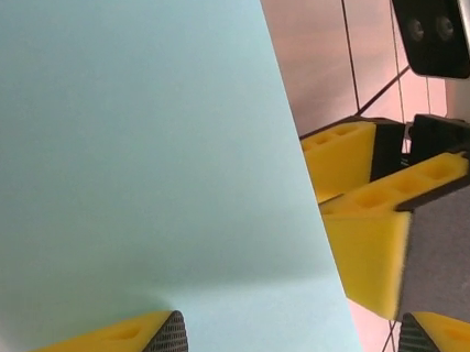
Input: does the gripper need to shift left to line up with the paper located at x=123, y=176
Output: yes
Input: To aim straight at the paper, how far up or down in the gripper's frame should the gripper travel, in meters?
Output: up 0.035 m
